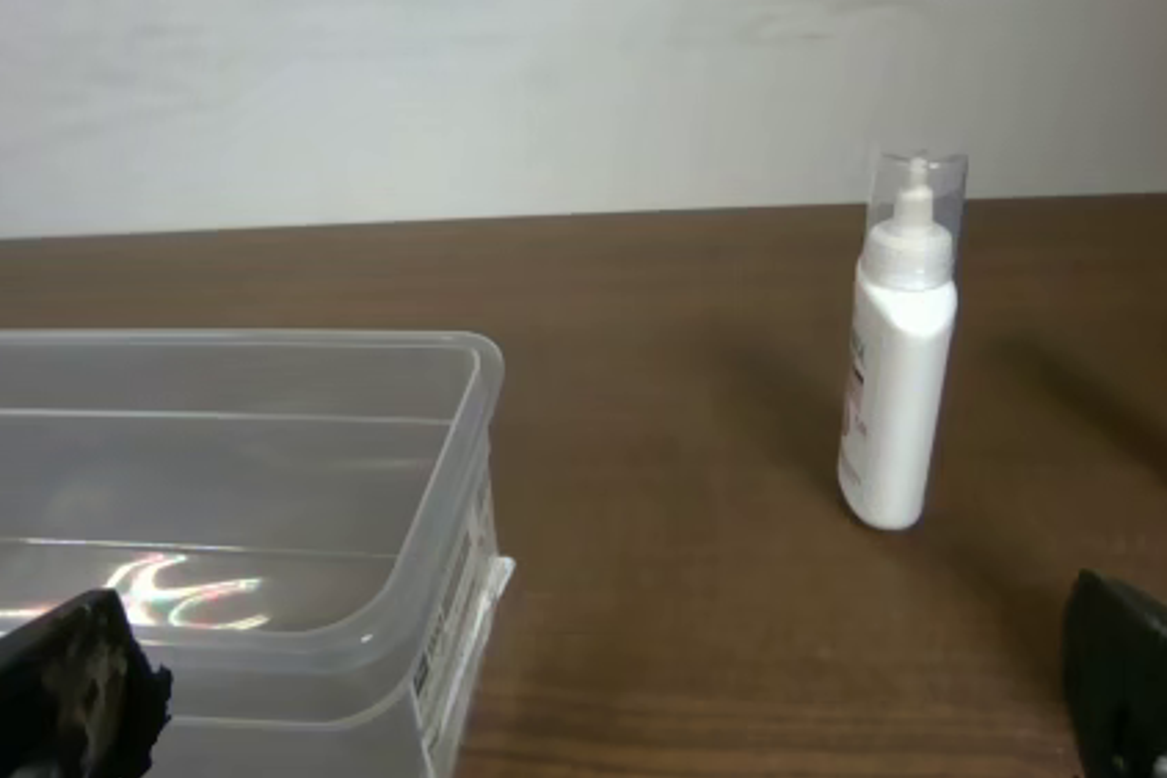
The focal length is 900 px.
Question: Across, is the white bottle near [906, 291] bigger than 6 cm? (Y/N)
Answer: N

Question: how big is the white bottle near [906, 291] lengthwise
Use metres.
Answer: About 0.137 m.

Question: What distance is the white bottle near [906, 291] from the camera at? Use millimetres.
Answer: About 293 mm from the camera.

